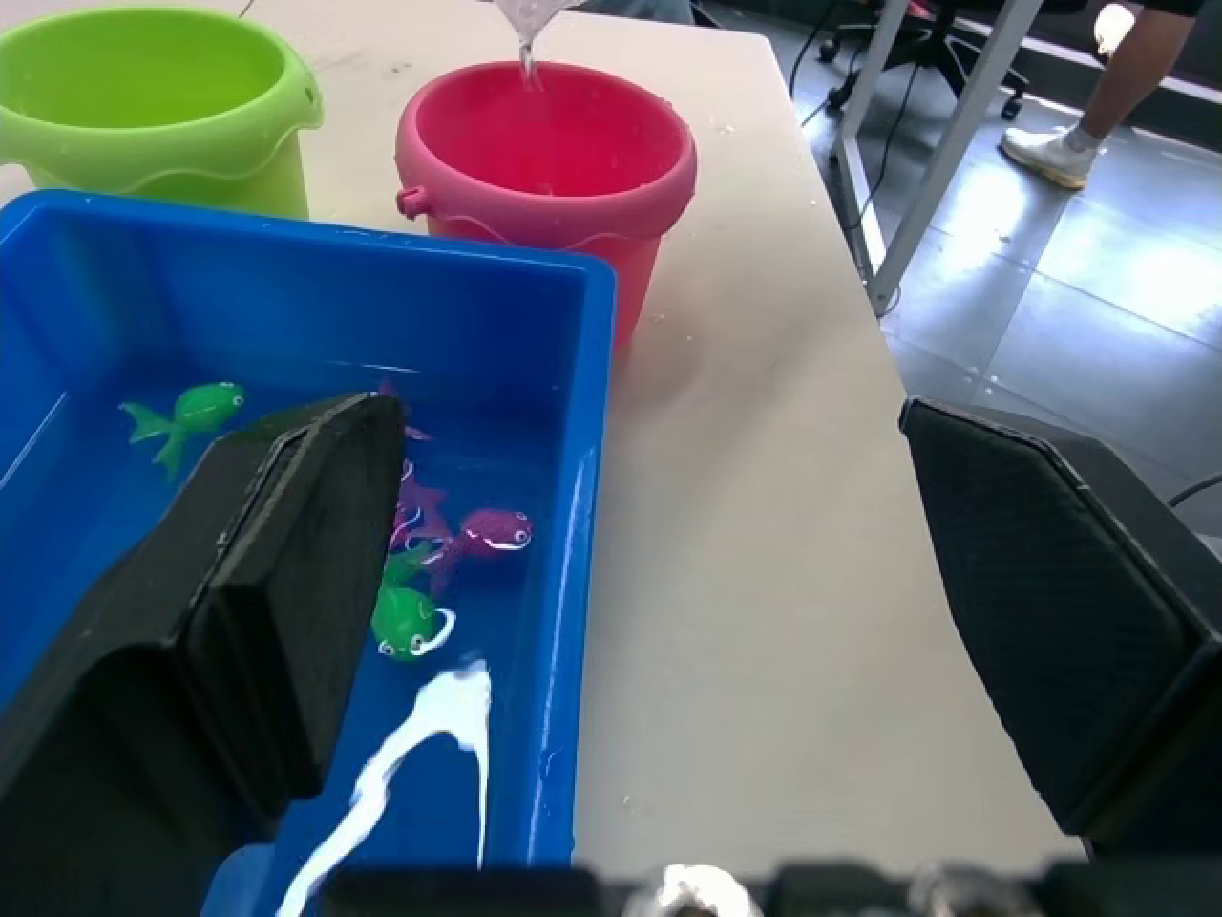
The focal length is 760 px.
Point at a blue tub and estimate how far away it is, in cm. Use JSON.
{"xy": [134, 300], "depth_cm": 26.0}
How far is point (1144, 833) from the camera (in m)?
0.062
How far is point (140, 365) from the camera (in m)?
0.274
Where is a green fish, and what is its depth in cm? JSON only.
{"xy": [205, 405], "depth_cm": 26.4}
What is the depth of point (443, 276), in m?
0.255
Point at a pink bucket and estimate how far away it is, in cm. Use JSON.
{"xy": [579, 163], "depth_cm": 33.6}
